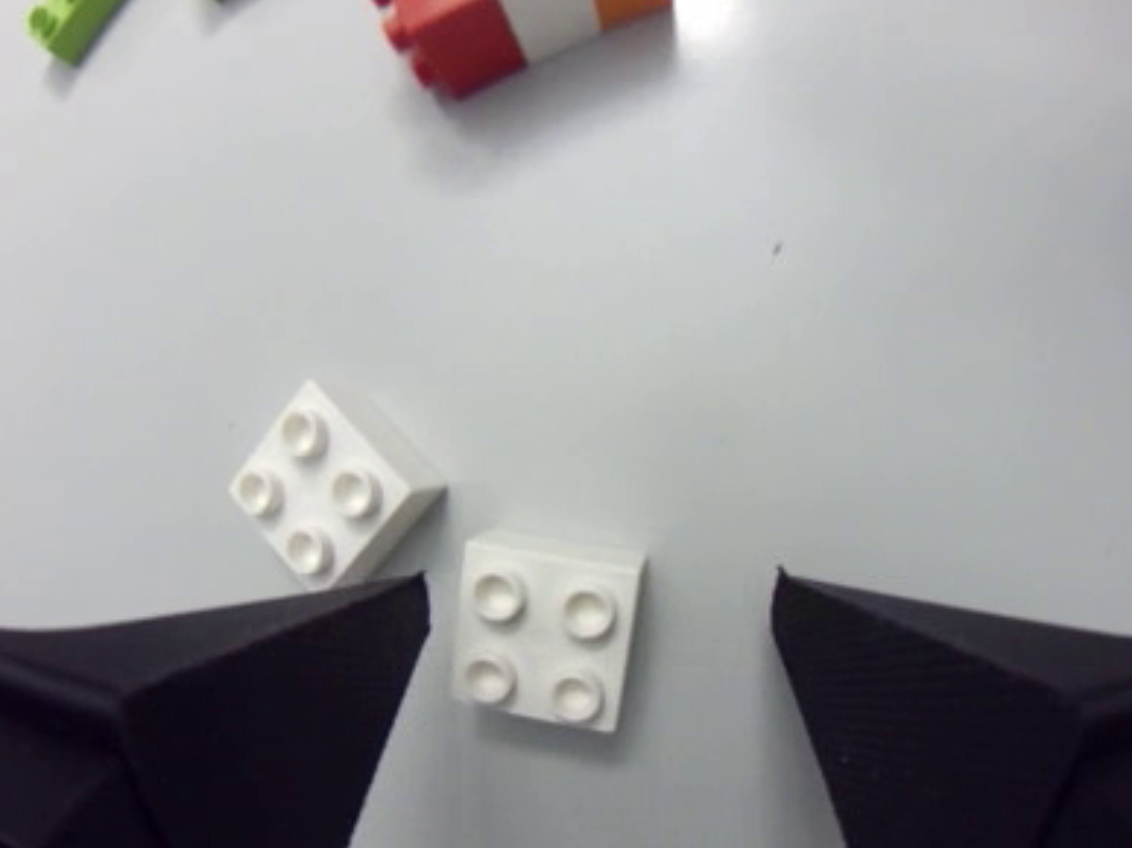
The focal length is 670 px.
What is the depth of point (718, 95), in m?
0.132
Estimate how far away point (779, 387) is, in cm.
12.7
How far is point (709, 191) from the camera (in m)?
0.131
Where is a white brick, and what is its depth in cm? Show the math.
Location: (554, 636)
Edge pixels: (461, 616), (628, 644)
Apparent size = sqrt((628 - 461)^2 + (644 - 616)^2) = 169 px
Real size ≈ 3.0 cm
Depth = focal length * real size / apparent size = 670 * 3.0 / 169 = 11.9 cm
